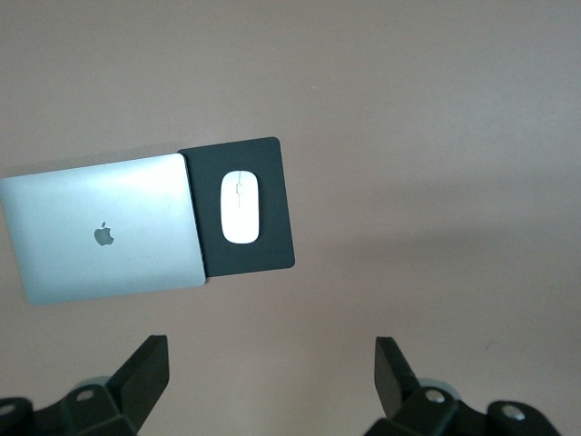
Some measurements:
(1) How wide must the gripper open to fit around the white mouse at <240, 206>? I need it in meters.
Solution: 0.058 m
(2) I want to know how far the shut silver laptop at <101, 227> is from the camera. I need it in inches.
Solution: 21.8 in
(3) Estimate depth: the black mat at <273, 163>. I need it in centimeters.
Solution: 54.5 cm
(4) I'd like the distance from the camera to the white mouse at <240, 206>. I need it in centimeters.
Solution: 53.7 cm
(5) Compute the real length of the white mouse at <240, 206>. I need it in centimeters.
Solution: 11.1 cm
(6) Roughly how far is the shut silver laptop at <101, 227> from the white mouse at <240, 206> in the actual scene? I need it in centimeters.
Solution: 22.6 cm
